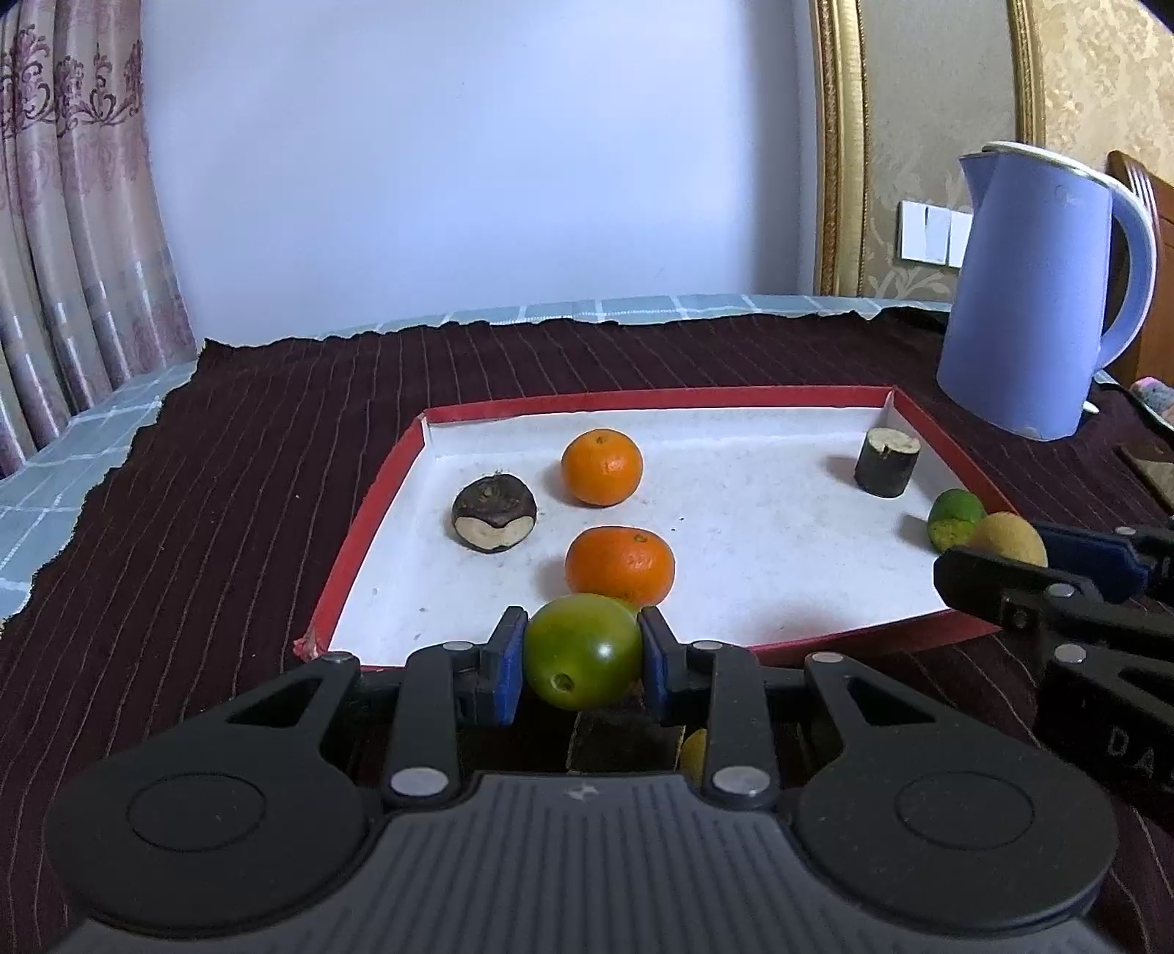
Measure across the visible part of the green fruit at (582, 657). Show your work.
True size ≈ 2.9 cm
Edges: (582, 594), (582, 709)
Size in the image = 709 − 594 = 115 px
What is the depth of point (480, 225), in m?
0.81
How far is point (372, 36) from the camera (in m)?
0.61
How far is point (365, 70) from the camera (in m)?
0.65
